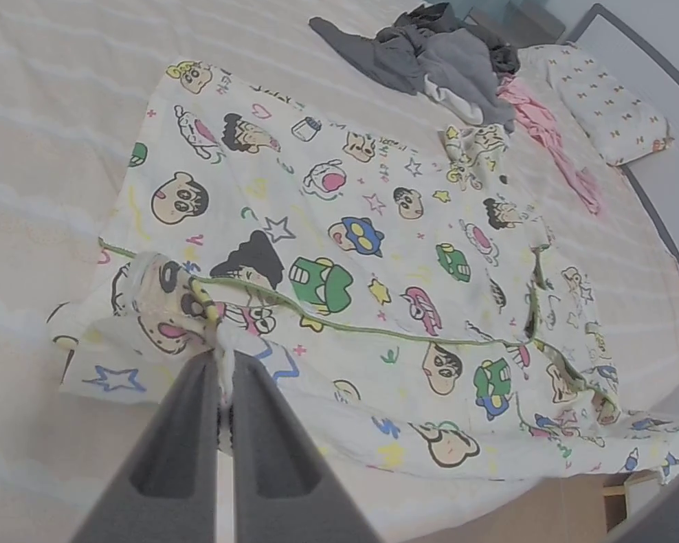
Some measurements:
The estimated distance from the surface at (352, 319) to the surface at (376, 285) is 5 centimeters.
The estimated distance from the surface at (514, 142) to the surface at (161, 58) is 69 centimeters.
The estimated distance from the surface at (383, 317) to the surface at (180, 91) is 27 centimeters.
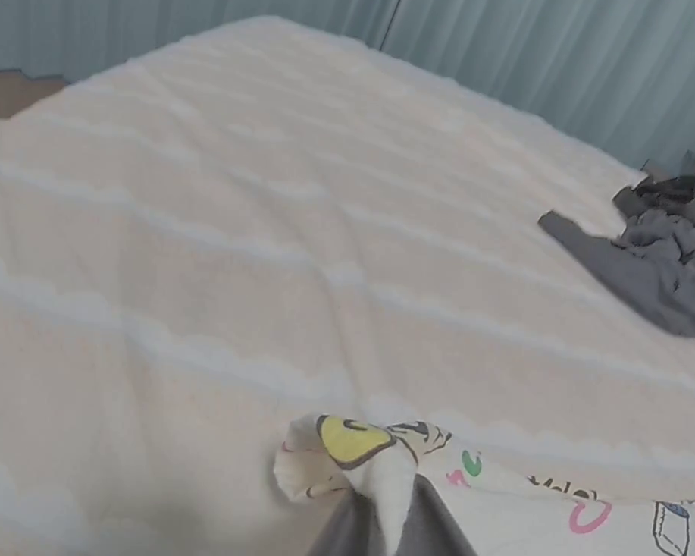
The estimated distance from the surface at (380, 310) to the surface at (599, 287) is 24 centimeters.
The estimated distance from the surface at (623, 373) to the surface at (172, 212) is 31 centimeters.
The estimated distance from the surface at (180, 279) to the surface at (345, 257) is 9 centimeters.
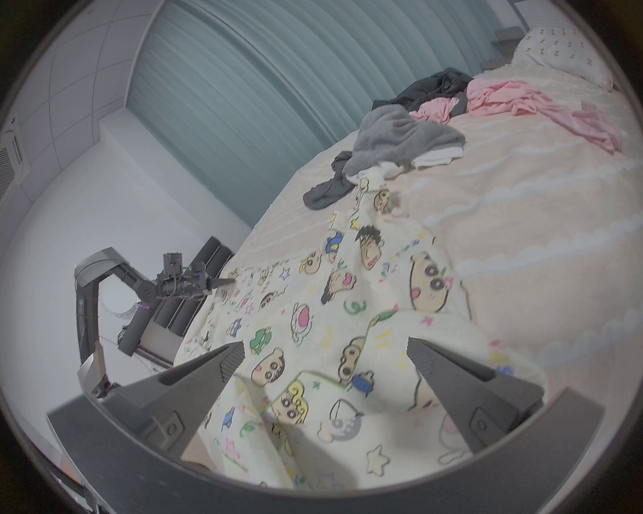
The estimated distance from the surface at (178, 333) to the surface at (416, 289) is 214 centimeters.
The estimated distance from the surface at (225, 121) to the surface at (448, 184) is 193 centimeters.
The estimated distance from the surface at (185, 158) to the surface at (276, 137) is 128 centimeters.
